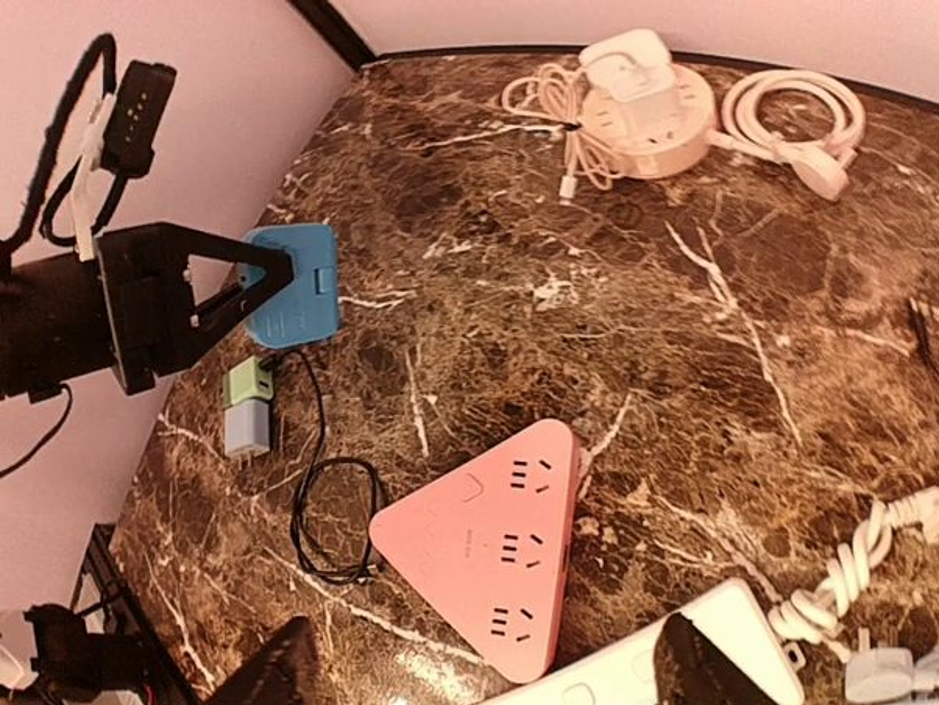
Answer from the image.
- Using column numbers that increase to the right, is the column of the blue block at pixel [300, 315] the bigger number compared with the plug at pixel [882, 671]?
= no
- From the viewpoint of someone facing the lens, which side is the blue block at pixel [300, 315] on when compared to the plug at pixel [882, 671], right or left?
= right
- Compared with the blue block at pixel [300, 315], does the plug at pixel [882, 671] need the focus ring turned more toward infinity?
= no
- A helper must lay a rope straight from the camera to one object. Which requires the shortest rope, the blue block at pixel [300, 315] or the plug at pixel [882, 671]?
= the plug
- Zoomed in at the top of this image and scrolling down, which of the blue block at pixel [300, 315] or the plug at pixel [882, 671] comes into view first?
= the blue block
